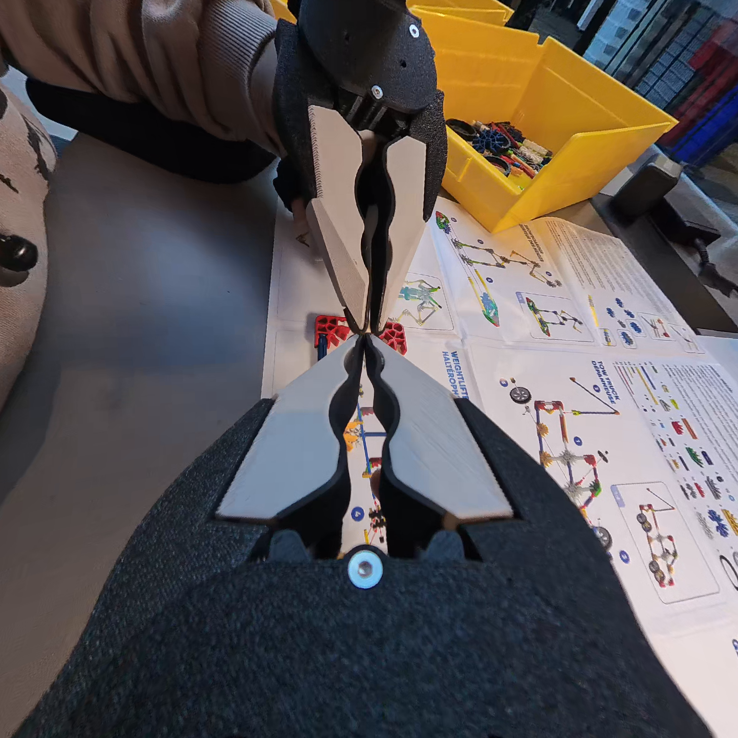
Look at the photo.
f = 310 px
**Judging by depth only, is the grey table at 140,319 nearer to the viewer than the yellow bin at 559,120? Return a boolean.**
true

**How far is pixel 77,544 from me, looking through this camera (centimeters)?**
12.6 cm

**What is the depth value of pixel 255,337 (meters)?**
0.195 m

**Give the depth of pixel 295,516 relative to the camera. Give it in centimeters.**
6.4 cm

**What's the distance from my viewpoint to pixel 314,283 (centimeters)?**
22.9 cm

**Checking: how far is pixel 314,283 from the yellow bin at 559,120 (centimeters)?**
48.8 cm

